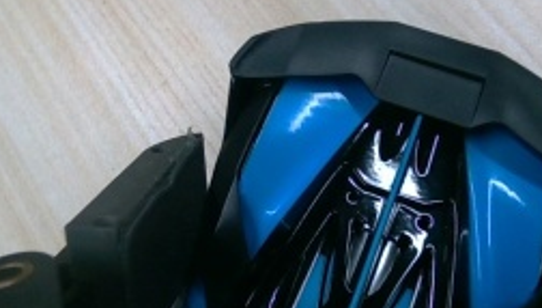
closer one (point <11, 190>, point <379, 26>):
point <379, 26>
distance camera to point <510, 291>:
0.068 m
viewer distance to point <383, 65>:
0.073 m
point-to-point distance point <106, 164>–point <158, 272>:
0.060 m
sensor-to-point <302, 244> distance:
0.077 m
camera-to-point <158, 272> distance:
0.075 m
depth to point <106, 164>:
0.127 m
